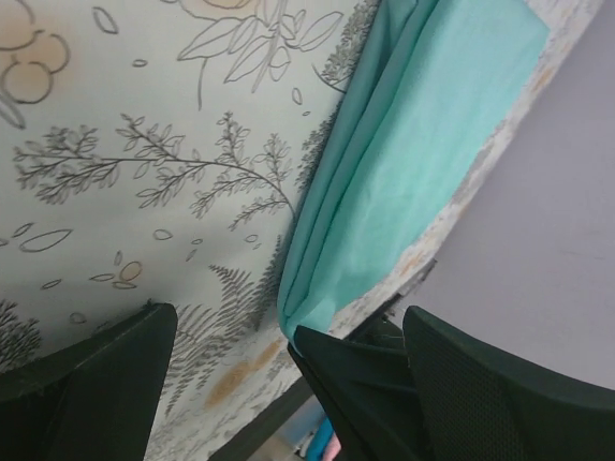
Left/right offset of the teal cloth @ column 445, row 64 with respect to the end effector (metres)?
right: 0.065 metres
Robot, how far forward along the approach axis is the teal cloth @ column 445, row 64 from your fingertips (metres)?
roughly 0.090 metres
